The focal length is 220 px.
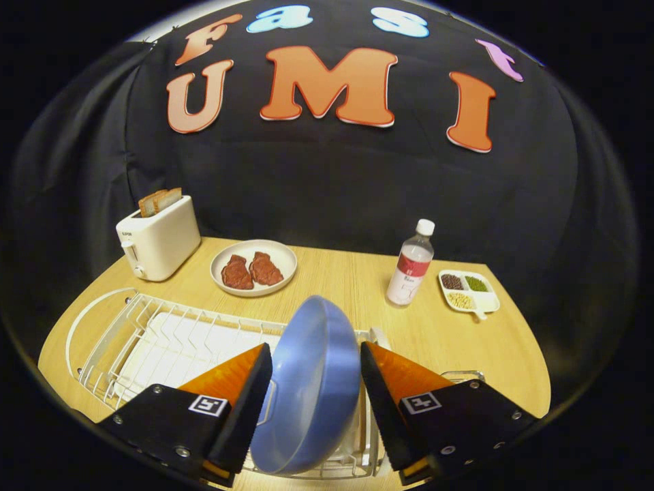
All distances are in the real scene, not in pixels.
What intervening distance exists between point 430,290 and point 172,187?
0.88 m

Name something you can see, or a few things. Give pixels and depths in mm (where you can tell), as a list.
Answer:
- wooden table (349, 279): 468 mm
- white wire dish rack (144, 327)
- water bottle (411, 262)
- blue plate (310, 382)

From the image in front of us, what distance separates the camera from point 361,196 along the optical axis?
58.6cm

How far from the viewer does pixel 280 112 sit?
1.584 feet

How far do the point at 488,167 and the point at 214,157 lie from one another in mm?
810

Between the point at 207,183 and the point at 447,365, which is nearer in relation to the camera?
the point at 447,365

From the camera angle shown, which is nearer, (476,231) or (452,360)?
(452,360)

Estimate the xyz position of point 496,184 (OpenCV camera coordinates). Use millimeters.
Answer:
(511, -215, 497)

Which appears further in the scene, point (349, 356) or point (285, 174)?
point (285, 174)

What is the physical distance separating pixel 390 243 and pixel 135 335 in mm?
683

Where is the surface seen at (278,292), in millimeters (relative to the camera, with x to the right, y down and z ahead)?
(-93, 105, 416)

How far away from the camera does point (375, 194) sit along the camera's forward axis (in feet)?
1.90

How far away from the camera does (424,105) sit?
16.74 inches

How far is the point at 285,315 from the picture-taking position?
36.8 centimetres

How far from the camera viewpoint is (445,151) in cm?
48.6

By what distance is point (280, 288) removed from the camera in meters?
0.43

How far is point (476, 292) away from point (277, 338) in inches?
17.13

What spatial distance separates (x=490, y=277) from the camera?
1.670 ft
